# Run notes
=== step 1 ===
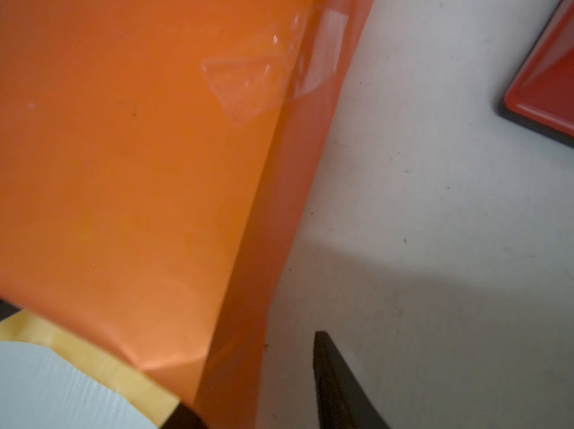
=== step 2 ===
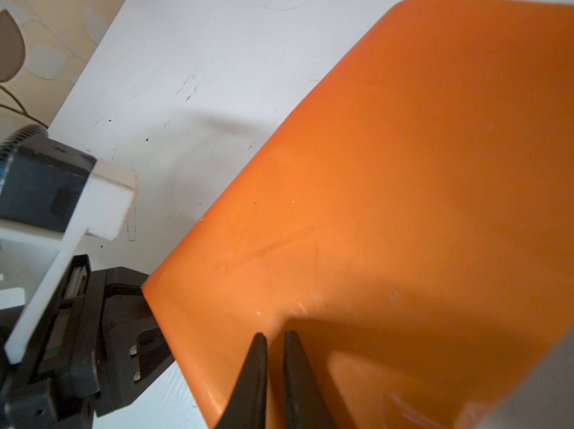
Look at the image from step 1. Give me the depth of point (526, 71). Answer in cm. 11.0
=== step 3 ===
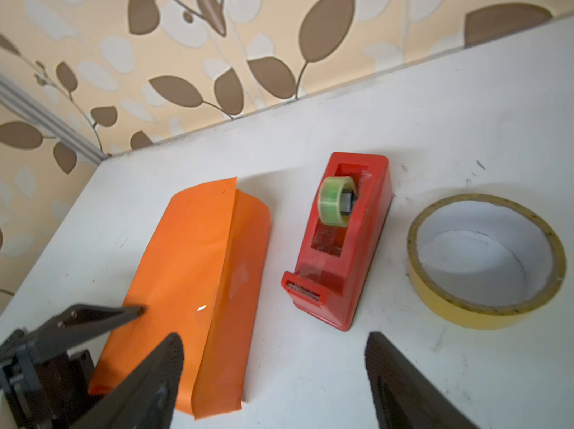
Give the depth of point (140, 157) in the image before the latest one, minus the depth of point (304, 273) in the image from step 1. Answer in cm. 16.7
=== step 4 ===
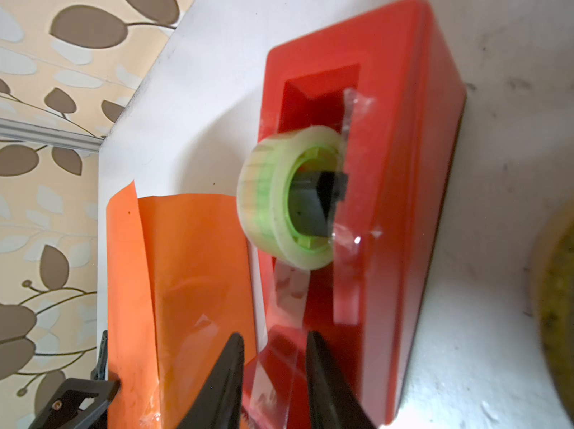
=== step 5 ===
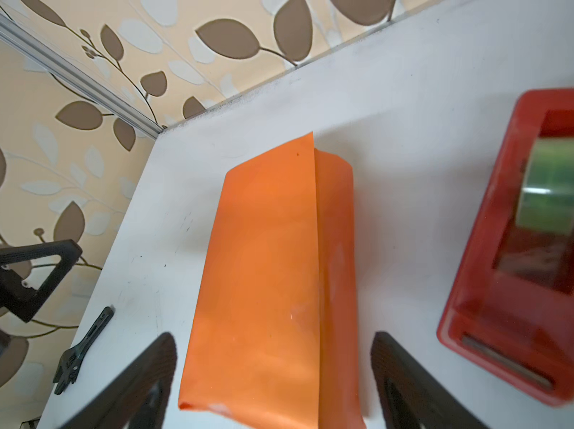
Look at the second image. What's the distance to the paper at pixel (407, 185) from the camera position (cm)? 9.8
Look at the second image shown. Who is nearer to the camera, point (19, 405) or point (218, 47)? point (19, 405)
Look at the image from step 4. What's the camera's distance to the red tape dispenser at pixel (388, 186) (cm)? 7.0
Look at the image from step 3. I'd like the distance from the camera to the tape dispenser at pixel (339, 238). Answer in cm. 23.1
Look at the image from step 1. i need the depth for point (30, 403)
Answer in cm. 12.7
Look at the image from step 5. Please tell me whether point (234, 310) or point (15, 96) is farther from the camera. point (15, 96)
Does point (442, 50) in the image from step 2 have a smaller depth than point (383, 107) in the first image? Yes.
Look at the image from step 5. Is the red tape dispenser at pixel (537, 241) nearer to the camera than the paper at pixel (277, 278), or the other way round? red tape dispenser
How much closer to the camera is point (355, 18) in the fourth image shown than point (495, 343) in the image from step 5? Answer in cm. 4.7
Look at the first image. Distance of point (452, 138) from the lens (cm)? 12.1
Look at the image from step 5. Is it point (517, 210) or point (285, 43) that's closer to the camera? point (517, 210)
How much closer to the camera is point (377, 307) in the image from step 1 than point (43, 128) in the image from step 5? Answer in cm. 42.6
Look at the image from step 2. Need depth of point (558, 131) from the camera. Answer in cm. 8.6
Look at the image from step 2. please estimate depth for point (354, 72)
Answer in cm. 12.1
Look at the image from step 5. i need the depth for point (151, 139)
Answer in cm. 74.6
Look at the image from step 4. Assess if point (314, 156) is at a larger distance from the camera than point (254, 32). No.
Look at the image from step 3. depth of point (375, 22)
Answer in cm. 37.0
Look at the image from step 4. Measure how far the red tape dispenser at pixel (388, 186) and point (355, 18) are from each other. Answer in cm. 4.9
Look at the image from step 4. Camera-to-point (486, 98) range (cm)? 10.4
